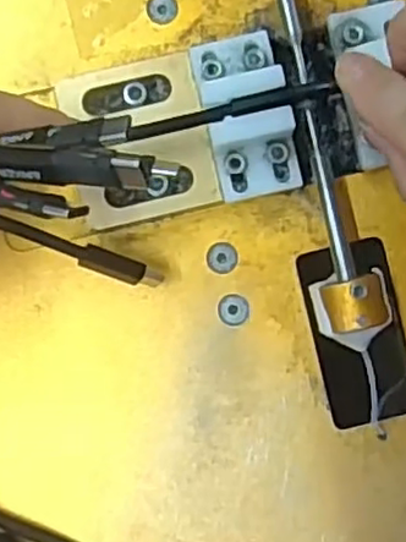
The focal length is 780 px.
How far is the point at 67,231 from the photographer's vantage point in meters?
0.260

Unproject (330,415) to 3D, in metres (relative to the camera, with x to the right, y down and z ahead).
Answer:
(0.043, 0.048, 0.259)

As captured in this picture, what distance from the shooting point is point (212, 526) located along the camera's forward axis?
0.849 feet

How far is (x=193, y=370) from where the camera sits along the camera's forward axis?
0.852 feet

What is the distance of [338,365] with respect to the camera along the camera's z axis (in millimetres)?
259

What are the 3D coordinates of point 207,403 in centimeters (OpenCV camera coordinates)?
(0.2, 4.4, 25.9)

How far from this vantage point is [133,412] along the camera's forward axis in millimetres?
260

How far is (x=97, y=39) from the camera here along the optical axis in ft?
0.865

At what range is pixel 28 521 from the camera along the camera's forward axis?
258 millimetres

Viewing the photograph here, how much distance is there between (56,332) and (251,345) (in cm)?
6.5

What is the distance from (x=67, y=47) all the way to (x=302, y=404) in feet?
0.467

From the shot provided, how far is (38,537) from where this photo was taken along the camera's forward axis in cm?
25.8

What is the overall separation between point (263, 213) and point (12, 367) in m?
0.098

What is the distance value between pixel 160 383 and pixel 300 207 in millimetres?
75

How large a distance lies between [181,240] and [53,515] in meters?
0.100

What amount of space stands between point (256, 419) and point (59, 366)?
6.8cm

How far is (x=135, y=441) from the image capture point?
0.260 metres

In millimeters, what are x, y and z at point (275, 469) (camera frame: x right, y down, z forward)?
(24, 66, 259)
